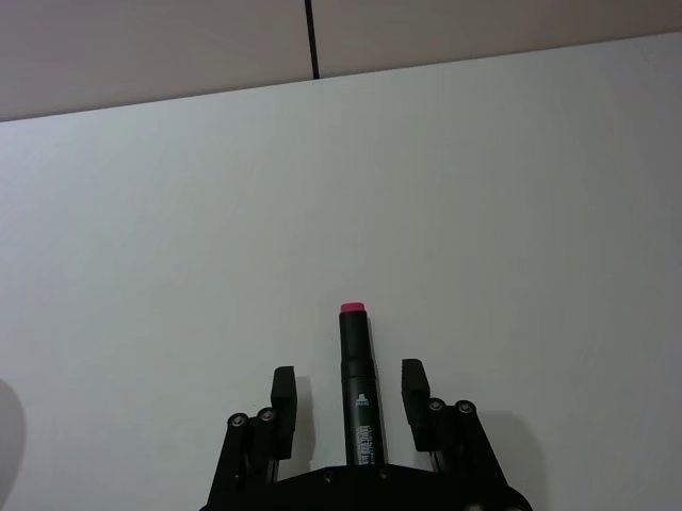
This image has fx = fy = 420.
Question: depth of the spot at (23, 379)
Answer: 20.8 cm.

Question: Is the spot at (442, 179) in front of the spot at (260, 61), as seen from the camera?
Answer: yes

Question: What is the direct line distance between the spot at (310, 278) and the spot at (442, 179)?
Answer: I'd say 10.6 cm.

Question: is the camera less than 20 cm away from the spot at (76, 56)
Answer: no

